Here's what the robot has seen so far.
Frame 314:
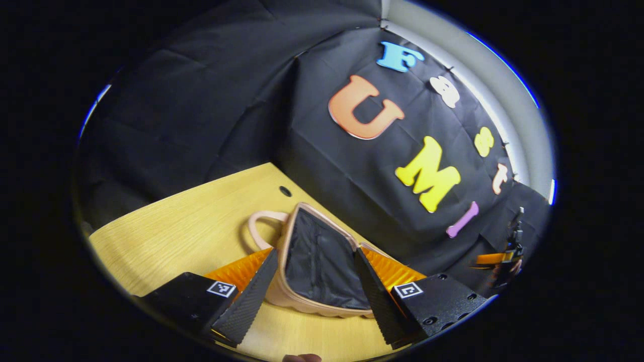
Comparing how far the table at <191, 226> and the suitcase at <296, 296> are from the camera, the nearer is the suitcase.
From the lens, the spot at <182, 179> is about 50.0 cm away.
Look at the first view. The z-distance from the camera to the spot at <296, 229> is 28.8 cm.
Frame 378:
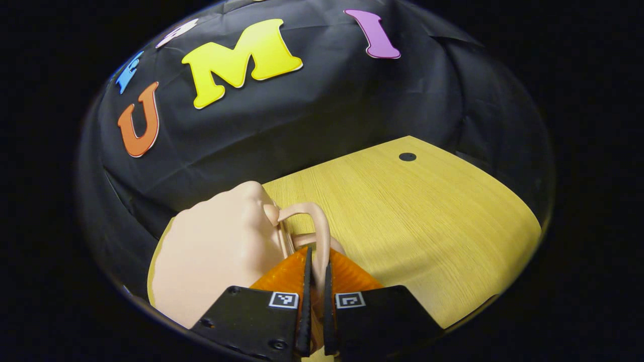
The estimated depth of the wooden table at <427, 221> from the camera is 22.6 cm.
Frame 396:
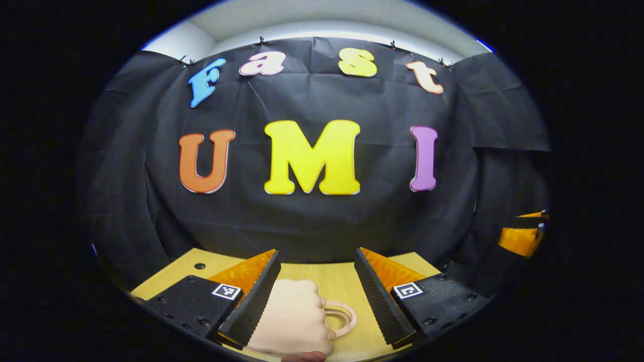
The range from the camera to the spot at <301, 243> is 57.2 cm.
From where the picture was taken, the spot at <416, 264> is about 49.7 cm away.
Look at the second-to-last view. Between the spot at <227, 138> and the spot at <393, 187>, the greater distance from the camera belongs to the spot at <227, 138>.
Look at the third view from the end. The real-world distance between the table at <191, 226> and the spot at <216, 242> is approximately 4.6 cm.
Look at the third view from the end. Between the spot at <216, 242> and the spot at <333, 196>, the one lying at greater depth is the spot at <333, 196>.
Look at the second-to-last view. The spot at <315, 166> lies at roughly 51.0 cm from the camera.
